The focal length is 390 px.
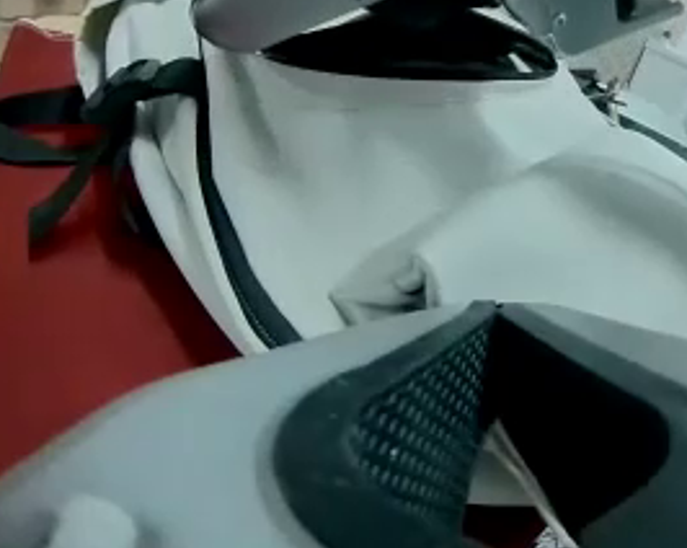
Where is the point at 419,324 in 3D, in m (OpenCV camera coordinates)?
(0.019, 0.014, 0.106)

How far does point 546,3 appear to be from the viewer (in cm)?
9.4

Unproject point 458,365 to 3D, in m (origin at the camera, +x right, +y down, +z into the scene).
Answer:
(0.026, 0.023, 0.095)

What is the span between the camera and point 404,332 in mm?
103

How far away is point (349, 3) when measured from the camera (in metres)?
0.092

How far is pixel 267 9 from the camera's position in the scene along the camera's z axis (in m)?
0.098

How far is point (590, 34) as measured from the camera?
10.2 cm

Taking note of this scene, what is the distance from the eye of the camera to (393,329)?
4.11 inches

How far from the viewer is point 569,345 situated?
0.083 m

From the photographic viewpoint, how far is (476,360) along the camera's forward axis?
0.101 m

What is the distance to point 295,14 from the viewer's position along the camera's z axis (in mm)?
99
